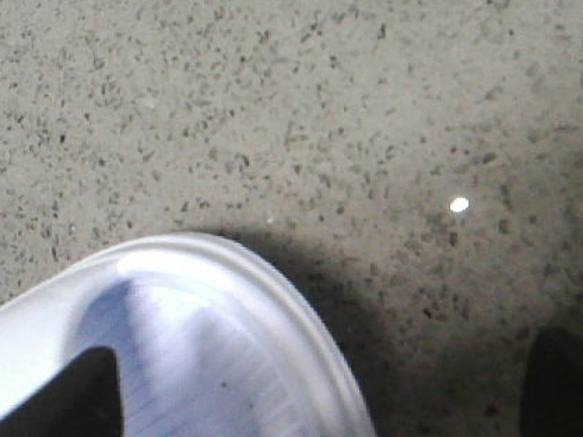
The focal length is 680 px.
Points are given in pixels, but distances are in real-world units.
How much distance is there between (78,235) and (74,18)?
0.071m

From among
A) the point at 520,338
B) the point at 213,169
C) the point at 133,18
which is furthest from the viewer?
the point at 133,18

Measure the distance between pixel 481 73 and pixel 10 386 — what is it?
0.116m

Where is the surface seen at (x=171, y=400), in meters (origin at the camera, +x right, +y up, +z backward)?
(-0.026, -0.040, -0.152)

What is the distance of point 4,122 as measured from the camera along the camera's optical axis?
224mm

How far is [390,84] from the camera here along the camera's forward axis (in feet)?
0.515

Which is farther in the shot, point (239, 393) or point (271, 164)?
point (271, 164)

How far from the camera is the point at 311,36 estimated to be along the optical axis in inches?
6.74

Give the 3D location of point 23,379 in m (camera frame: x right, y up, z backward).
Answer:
(-0.053, -0.032, -0.139)

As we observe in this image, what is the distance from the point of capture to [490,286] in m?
0.136

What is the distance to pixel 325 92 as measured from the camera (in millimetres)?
166

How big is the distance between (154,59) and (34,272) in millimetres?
70

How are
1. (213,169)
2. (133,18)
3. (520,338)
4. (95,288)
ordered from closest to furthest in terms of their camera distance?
(520,338)
(95,288)
(213,169)
(133,18)

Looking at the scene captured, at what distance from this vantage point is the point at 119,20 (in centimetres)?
20.8

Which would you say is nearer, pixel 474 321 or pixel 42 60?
pixel 474 321

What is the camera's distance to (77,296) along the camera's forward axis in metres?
0.153

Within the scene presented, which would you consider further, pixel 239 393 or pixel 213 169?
pixel 213 169

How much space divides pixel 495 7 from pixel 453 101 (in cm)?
2.3

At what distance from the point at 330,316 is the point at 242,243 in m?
0.030

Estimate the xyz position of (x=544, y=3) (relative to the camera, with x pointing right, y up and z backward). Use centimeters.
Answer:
(5.4, 4.6, -14.3)

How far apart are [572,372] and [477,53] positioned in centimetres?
7.8

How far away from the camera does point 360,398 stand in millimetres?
136

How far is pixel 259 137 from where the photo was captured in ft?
0.566
